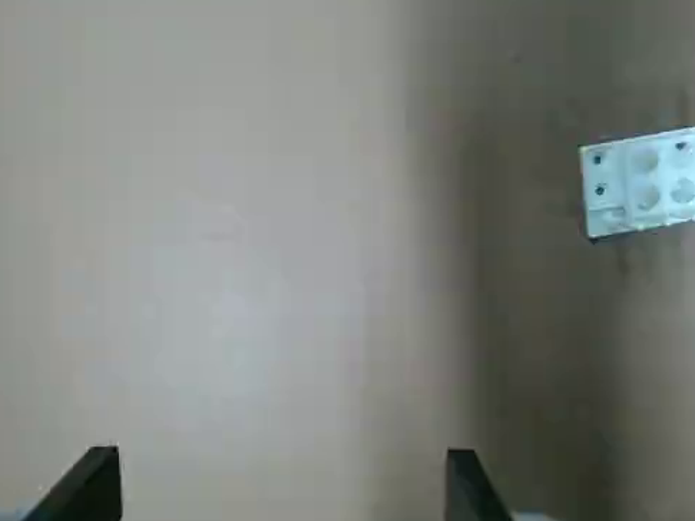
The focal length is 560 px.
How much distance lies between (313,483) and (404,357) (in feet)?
0.642

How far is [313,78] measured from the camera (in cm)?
60.2

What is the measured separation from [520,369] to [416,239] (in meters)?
0.200

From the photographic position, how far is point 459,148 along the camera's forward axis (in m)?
0.619

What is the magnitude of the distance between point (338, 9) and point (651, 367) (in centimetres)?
53.8

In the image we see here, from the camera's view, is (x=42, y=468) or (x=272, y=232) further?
(x=42, y=468)

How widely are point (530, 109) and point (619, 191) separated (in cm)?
13.1

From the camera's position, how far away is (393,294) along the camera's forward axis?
25.29 inches

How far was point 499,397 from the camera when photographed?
0.666m

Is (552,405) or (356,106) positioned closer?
(356,106)

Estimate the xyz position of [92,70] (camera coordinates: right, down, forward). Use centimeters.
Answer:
(-27.8, -20.7, 59.5)

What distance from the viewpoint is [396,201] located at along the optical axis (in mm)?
626

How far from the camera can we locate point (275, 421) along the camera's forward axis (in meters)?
0.661

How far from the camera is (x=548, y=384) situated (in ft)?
2.181

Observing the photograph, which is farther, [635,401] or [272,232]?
[635,401]

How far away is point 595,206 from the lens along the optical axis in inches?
24.61

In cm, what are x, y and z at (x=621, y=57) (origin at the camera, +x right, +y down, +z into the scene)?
(28.9, -21.5, 60.8)

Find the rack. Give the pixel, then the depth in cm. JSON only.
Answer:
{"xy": [679, 185], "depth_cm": 55.3}
